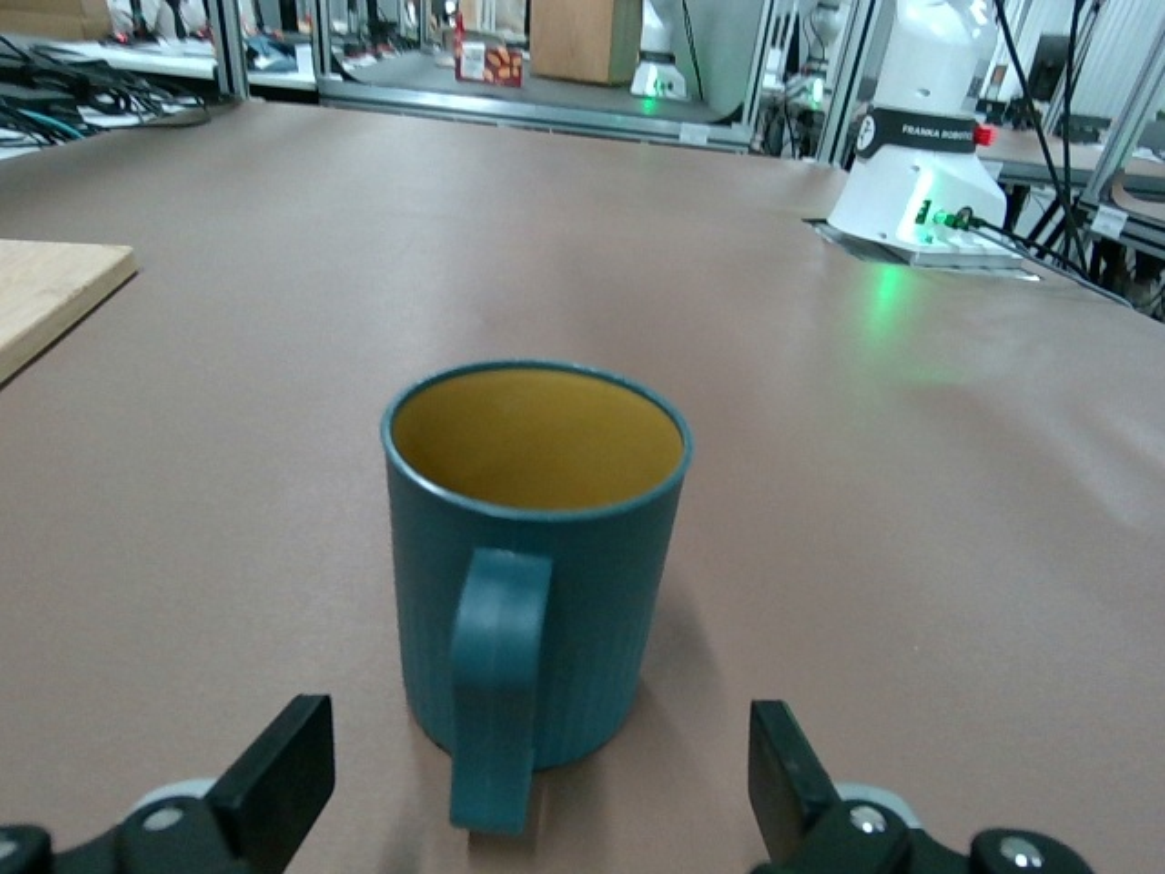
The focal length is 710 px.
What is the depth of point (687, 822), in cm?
19.5
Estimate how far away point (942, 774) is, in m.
0.216
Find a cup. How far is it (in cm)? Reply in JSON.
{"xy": [536, 472], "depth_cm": 23.5}
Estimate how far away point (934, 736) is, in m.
0.228
